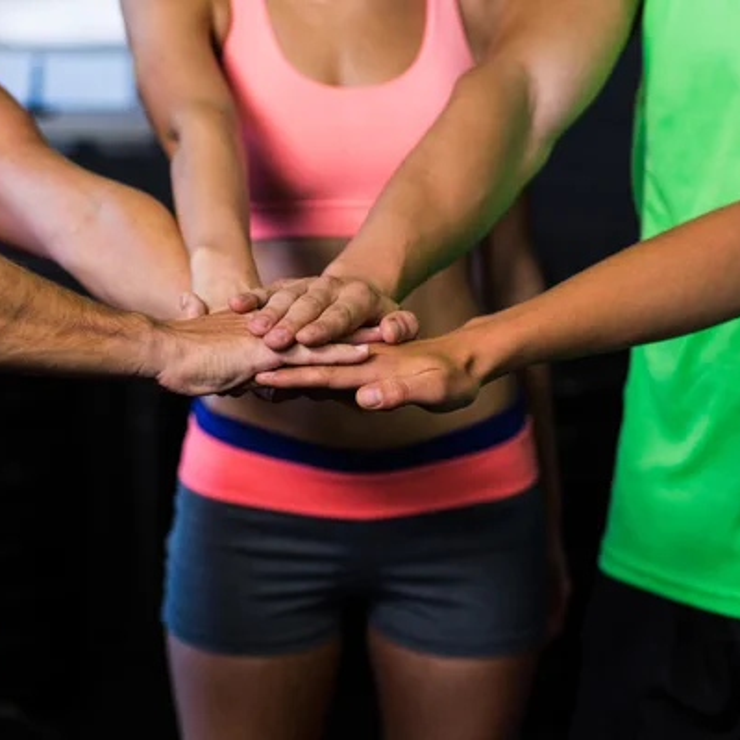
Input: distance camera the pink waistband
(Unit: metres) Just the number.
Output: 2.29
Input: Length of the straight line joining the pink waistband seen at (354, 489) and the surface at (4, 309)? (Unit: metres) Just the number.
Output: 0.47
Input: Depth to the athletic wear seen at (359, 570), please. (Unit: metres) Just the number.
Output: 2.30
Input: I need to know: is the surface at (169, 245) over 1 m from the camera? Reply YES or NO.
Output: YES
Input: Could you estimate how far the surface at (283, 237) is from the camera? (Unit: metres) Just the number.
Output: 2.32
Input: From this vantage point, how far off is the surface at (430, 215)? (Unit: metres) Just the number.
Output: 2.21
